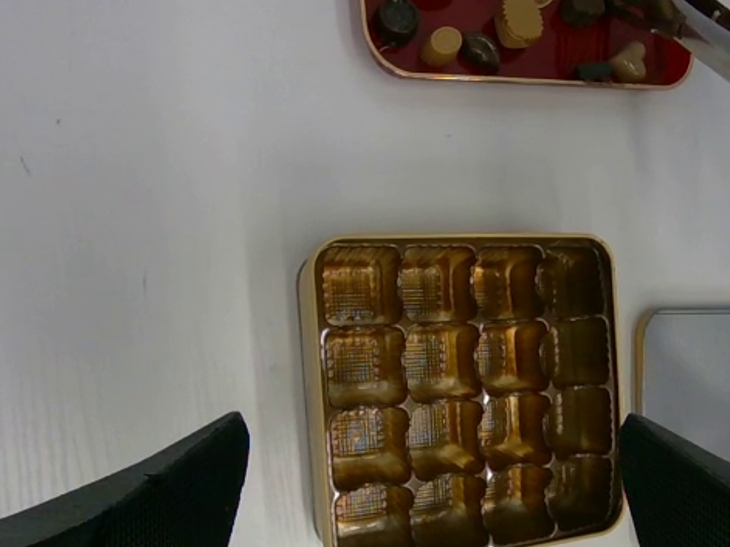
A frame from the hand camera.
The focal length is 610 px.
Looking at this frame, how far are the fingertips from the red tray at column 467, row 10 in m?
=> 0.337m
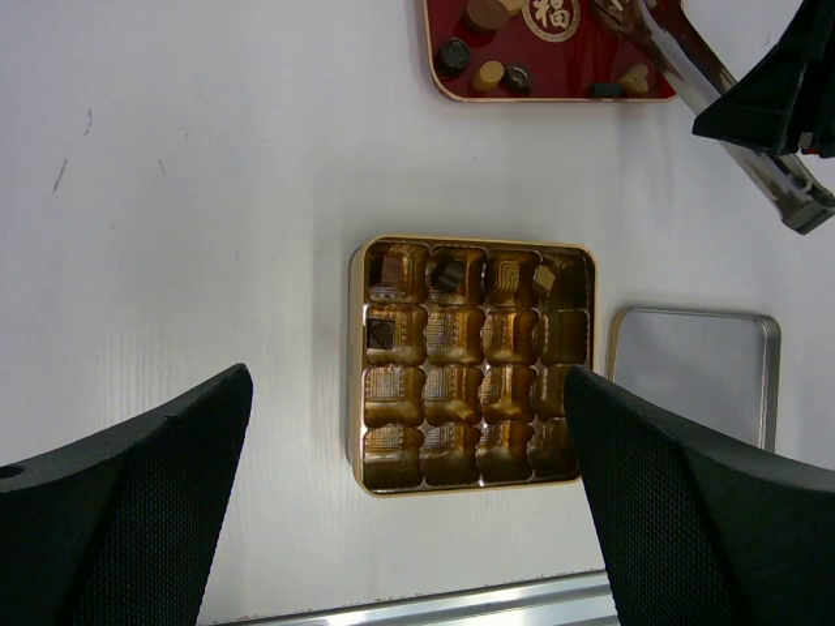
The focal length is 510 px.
Looking at this frame, how far are the fingertips from the red tray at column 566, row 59 in m?
=> 0.394m
